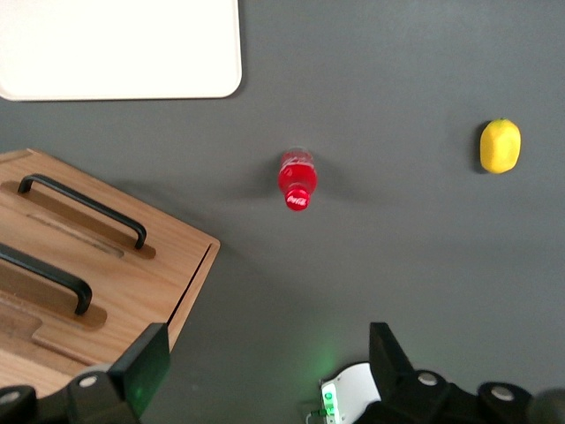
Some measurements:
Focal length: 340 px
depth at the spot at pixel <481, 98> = 51.2cm
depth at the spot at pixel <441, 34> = 48.1cm
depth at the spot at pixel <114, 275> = 39.4cm
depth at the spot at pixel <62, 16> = 47.4cm
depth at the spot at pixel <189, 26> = 47.7cm
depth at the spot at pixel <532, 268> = 61.8cm
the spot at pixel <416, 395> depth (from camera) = 8.8cm
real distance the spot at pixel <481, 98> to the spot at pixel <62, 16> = 62.1cm
